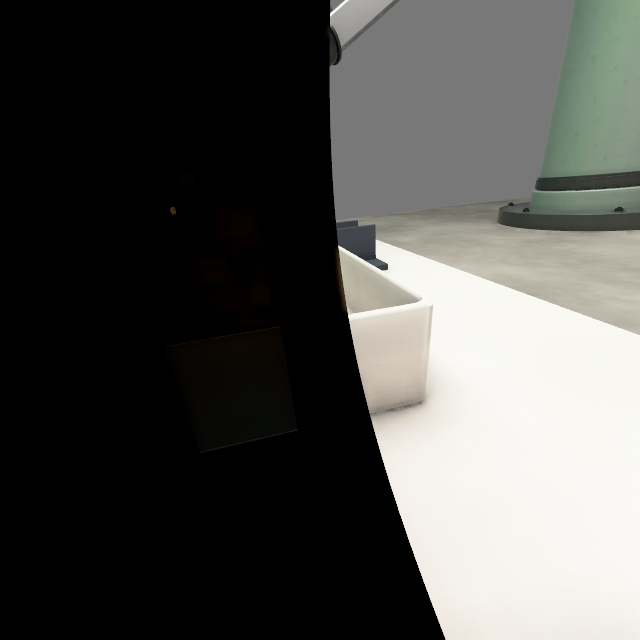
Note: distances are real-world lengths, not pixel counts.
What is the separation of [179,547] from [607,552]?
0.580ft

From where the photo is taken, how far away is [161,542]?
0.373 ft

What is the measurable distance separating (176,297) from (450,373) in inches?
8.17

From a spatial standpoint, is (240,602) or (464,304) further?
(464,304)

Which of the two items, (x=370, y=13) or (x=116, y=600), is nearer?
(x=116, y=600)

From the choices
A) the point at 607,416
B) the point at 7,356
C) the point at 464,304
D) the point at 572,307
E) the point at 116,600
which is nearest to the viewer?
the point at 7,356

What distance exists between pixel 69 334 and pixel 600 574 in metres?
0.202

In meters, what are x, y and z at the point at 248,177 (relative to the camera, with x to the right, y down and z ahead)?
(-0.056, -0.111, 0.230)

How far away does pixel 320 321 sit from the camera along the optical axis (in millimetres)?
31

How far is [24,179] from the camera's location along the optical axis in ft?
0.248

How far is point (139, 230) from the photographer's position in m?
0.145

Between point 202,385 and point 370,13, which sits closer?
point 202,385

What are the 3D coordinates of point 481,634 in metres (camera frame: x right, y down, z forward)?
(0.055, 0.107, 0.101)

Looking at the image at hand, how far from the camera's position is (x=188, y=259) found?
0.235 meters

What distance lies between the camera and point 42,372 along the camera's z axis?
7.1 centimetres

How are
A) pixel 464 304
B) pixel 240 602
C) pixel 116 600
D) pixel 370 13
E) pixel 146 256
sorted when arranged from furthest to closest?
pixel 370 13 > pixel 464 304 > pixel 146 256 > pixel 240 602 > pixel 116 600

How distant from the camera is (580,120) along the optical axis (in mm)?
826

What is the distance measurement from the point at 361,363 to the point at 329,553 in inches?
4.24

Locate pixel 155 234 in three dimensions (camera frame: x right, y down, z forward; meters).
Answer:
(-0.093, -0.048, 0.168)

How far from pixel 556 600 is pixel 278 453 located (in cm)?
13.3

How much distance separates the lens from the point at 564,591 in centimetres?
10.9

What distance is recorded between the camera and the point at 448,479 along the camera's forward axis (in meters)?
0.154

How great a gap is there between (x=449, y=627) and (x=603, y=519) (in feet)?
0.282
